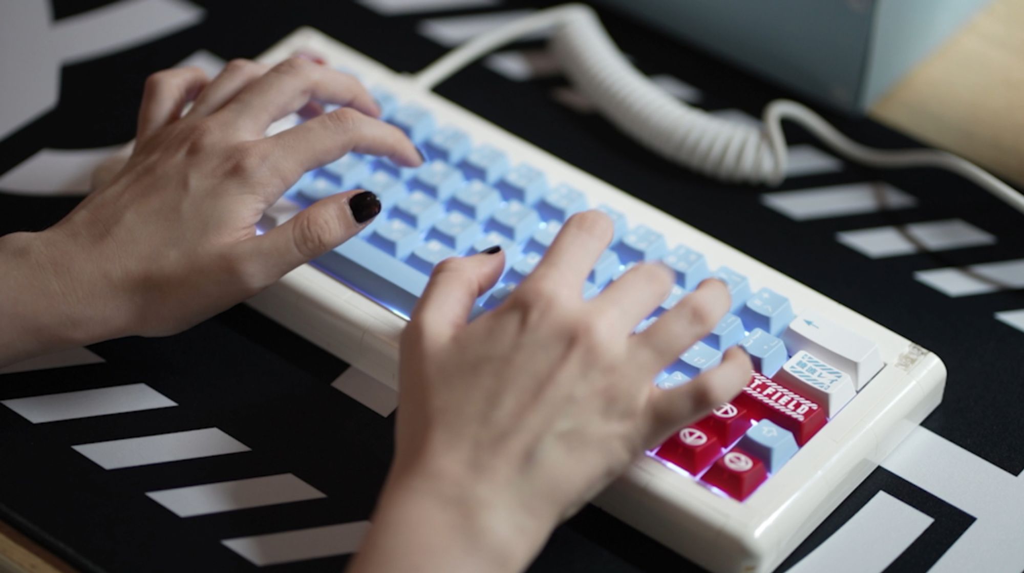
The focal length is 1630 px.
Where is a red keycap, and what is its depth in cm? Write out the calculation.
Location: (782, 407)
Edges: (743, 388), (820, 427)
Span in pixels = √((820 - 743)² + (427 - 388)²) = 86 px
Real span ≈ 2.8 cm
Depth = focal length · real span / span in pixels = 1630 · 2.8 / 86 = 53.1 cm
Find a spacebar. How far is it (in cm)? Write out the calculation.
Location: (375, 274)
Edges: (326, 253), (420, 295)
Span in pixels = √((420 - 326)² + (295 - 253)²) = 103 px
Real span ≈ 3.6 cm
Depth = focal length · real span / span in pixels = 1630 · 3.6 / 103 = 57.0 cm
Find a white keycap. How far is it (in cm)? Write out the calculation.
Location: (834, 346)
Edges: (789, 323), (879, 369)
Span in pixels = √((879 - 789)² + (369 - 323)²) = 101 px
Real span ≈ 3.5 cm
Depth = focal length · real span / span in pixels = 1630 · 3.5 / 101 = 56.5 cm
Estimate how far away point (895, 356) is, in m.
0.56
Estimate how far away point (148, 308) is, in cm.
57.7
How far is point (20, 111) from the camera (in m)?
0.70
